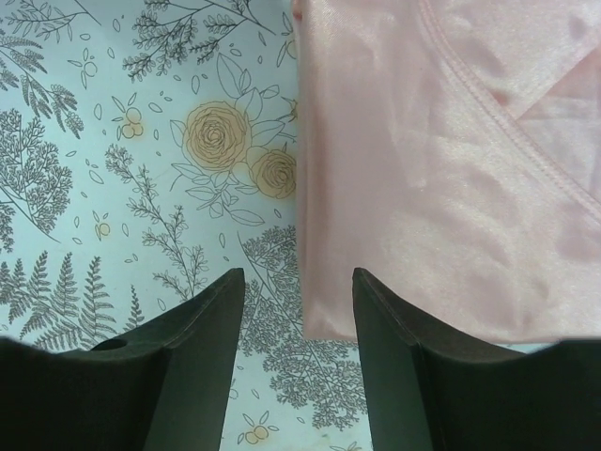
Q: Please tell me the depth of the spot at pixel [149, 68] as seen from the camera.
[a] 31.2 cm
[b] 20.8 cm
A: [b]
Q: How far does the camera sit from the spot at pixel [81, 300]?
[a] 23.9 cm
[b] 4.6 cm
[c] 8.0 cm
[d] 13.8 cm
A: [a]
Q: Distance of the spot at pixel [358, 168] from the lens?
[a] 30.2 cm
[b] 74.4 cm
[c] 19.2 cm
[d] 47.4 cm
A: [c]
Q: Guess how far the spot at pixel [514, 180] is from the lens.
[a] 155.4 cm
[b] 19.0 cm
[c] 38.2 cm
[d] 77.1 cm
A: [b]
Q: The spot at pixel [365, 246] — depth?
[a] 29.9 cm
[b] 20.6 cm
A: [b]
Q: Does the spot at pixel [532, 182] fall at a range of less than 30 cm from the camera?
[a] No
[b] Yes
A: [b]
